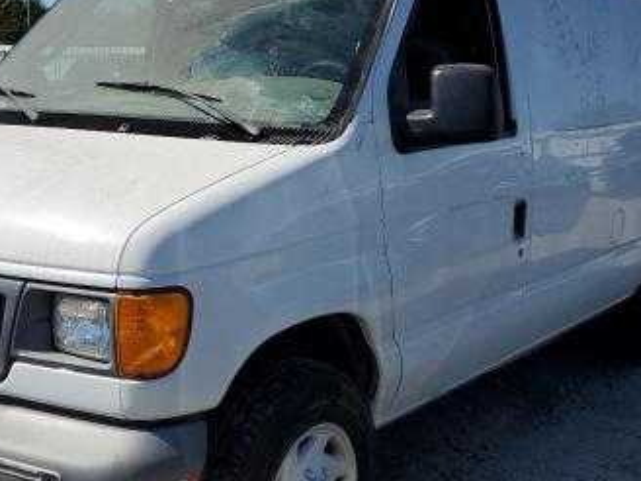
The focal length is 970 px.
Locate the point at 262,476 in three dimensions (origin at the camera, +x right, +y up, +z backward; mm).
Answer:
(-165, -668, -2740)

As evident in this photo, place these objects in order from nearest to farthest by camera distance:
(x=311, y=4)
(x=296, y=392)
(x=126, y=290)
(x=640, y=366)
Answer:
(x=126, y=290) → (x=296, y=392) → (x=311, y=4) → (x=640, y=366)

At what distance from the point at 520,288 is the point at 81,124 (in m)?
1.97

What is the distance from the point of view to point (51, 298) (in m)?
2.50

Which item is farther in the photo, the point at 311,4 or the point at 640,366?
the point at 640,366

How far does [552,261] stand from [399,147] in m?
1.42

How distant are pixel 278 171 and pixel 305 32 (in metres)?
0.79

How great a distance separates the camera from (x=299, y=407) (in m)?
2.82

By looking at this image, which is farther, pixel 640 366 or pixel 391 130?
pixel 640 366

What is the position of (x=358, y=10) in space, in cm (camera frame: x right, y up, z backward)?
(13, 81, -340)

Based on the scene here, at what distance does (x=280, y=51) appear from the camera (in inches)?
132

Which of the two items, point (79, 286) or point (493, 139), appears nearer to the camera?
point (79, 286)

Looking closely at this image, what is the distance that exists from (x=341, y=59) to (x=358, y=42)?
0.30 ft

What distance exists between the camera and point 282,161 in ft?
9.40

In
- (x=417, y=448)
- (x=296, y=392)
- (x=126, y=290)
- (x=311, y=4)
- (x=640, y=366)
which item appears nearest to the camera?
(x=126, y=290)

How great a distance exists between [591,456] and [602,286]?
0.92m

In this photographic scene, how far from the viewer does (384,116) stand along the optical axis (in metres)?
3.23

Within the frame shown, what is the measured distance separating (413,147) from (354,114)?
32cm

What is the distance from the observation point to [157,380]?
2.45 metres

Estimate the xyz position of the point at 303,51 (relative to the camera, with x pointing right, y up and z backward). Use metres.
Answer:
(-0.06, 0.65, -3.33)

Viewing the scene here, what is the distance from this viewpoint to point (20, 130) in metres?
3.44

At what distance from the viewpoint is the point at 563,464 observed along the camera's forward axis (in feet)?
14.9

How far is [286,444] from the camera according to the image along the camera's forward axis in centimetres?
280
